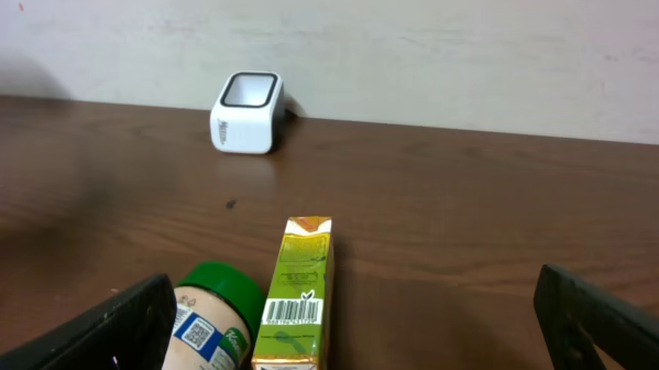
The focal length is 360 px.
[INFO] the jar L/R of the fingertips: left
[INFO] the carton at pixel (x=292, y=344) L/R of the fingertips: left
[INFO] EE vertical move in image to aim at the carton: down
